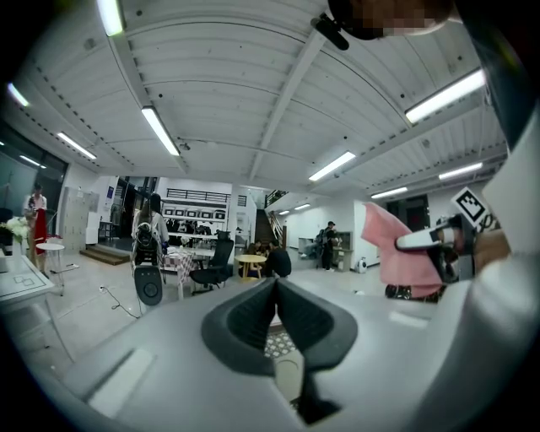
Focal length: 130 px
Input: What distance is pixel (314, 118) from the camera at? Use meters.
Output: Its depth is about 1.60 meters.
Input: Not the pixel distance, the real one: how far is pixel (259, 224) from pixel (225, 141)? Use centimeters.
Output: About 335 centimeters apart.
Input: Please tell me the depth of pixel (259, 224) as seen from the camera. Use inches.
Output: Somewhere near 196 inches.
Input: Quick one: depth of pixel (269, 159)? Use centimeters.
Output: 280 centimeters or so.
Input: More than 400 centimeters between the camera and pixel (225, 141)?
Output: nope
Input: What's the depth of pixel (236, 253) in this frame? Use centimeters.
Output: About 366 centimeters from the camera.
